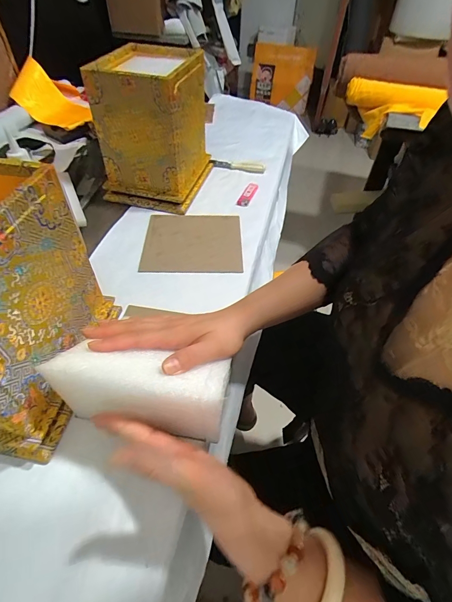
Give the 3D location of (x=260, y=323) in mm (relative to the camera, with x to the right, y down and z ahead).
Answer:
(41, 27, 391)

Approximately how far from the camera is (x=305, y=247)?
1.98 m

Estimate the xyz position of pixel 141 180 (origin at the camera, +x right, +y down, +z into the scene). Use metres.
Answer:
(-0.156, -0.223, 0.607)

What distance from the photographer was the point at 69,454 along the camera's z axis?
343 mm

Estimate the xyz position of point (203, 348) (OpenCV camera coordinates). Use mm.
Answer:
(-23, 48, 329)

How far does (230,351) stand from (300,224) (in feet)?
5.75

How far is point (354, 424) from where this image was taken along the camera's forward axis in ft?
0.90

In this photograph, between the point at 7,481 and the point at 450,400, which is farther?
the point at 7,481

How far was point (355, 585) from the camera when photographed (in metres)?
0.26

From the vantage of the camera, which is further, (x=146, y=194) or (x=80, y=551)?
(x=146, y=194)

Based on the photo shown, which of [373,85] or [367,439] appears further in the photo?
[373,85]

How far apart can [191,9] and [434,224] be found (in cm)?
139.8

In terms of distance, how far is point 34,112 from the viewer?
85.4 centimetres

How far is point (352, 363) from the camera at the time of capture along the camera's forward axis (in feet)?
0.98

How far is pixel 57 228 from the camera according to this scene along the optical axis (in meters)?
0.32

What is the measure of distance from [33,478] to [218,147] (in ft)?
2.46

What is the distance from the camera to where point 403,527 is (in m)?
0.22

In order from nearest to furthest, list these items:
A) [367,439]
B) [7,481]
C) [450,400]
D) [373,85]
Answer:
[450,400] → [367,439] → [7,481] → [373,85]

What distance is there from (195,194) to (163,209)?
2.95 inches

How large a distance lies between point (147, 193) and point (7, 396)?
1.467 feet

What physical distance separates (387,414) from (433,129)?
0.23 m

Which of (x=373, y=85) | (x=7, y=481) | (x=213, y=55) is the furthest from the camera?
(x=213, y=55)

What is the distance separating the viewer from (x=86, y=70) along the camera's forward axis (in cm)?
49.8
